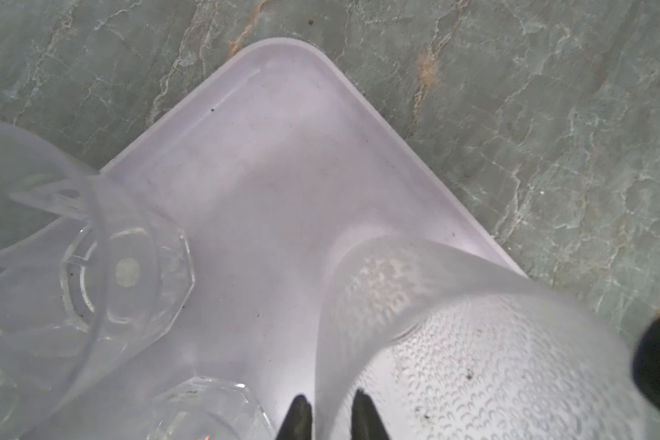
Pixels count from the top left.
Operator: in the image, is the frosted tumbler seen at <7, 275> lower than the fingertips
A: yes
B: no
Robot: B: no
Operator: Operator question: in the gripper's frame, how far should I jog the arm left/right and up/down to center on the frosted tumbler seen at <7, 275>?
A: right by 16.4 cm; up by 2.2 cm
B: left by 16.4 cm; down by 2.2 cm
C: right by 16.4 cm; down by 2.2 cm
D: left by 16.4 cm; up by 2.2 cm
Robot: B: left by 16.4 cm; down by 2.2 cm
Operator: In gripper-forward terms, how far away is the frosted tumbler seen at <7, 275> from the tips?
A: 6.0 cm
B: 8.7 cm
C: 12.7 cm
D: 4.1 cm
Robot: B: 8.7 cm
